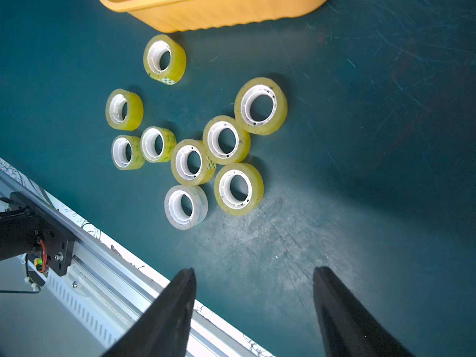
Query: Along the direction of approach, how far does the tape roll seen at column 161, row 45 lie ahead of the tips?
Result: Something like 208 mm.
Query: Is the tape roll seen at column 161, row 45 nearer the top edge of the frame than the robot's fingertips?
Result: Yes.
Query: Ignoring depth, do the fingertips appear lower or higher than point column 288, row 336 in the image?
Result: The fingertips are higher in the image.
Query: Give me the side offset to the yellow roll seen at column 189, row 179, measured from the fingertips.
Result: For the yellow roll seen at column 189, row 179: 66 mm left.
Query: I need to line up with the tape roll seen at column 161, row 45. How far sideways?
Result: My estimate is 104 mm left.
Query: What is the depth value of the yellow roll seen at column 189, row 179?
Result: 219 mm or so.
